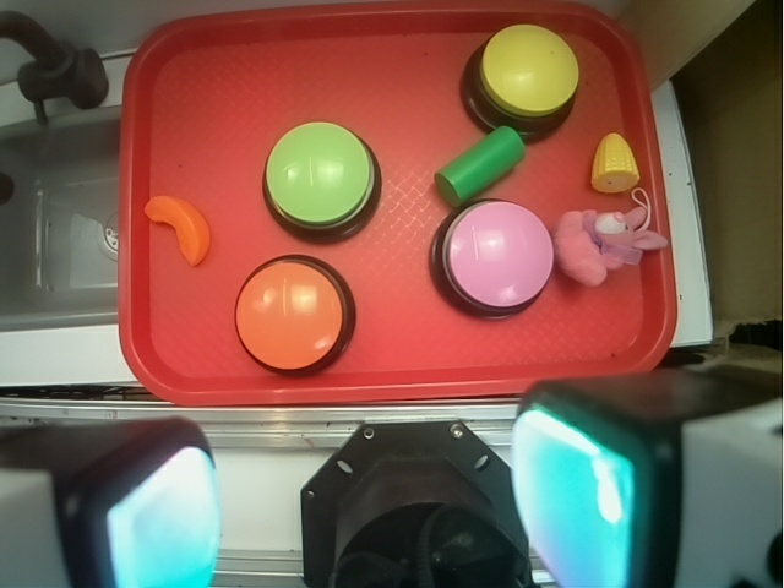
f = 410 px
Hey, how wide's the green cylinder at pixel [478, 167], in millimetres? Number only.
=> 30
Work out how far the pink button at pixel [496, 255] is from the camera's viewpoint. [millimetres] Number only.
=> 270
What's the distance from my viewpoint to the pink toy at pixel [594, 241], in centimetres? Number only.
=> 27.9
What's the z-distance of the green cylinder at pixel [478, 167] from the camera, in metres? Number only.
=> 0.281
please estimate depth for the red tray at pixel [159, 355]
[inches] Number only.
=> 11.7
